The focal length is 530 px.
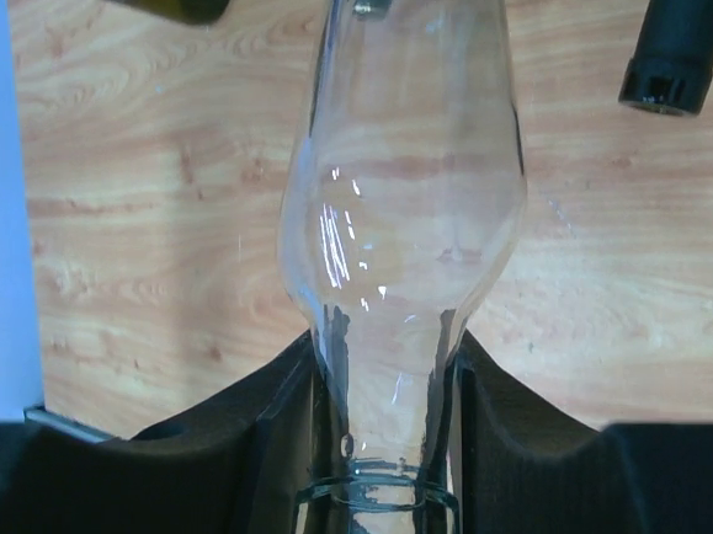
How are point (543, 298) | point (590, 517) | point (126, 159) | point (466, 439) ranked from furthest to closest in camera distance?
1. point (126, 159)
2. point (543, 298)
3. point (466, 439)
4. point (590, 517)

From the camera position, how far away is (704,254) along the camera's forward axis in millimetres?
246

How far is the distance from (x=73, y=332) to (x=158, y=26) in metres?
0.36

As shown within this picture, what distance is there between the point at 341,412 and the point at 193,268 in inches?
16.25

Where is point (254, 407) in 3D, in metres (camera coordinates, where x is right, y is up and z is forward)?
(-0.016, -0.023, 0.088)

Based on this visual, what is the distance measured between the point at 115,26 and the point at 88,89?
0.254 ft

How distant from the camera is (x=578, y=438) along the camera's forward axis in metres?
0.07

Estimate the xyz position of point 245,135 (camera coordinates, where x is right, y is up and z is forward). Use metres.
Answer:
(-0.088, 0.106, 0.440)

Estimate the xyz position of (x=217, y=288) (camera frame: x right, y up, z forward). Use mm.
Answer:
(-120, -19, 481)

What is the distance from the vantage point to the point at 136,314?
564 millimetres

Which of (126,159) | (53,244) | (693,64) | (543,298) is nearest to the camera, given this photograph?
(693,64)

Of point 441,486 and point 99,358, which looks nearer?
point 441,486

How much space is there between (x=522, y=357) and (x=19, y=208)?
662 millimetres

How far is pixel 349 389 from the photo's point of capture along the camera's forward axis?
11.1cm

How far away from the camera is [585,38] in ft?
0.89

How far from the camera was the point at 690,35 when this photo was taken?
6.57 inches

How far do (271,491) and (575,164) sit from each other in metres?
0.26

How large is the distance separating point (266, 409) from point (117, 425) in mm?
597

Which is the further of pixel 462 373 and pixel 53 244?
pixel 53 244

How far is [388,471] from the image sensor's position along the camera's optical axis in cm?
10.8

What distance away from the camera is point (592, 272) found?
0.28m

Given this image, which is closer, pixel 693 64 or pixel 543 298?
pixel 693 64

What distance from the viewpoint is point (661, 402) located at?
264 millimetres
